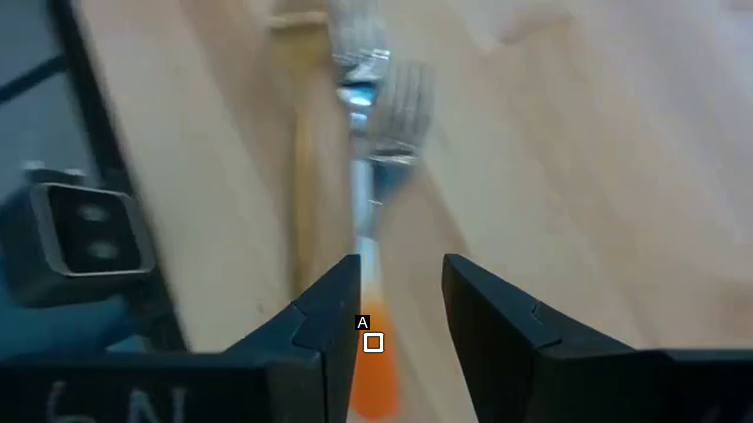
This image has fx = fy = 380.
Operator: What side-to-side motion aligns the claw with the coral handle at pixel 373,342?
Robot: Left 1.1 cm.
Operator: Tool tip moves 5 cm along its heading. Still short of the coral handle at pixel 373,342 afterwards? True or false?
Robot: False.
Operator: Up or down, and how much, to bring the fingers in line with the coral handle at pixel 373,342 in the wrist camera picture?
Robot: Down 5.4 cm.
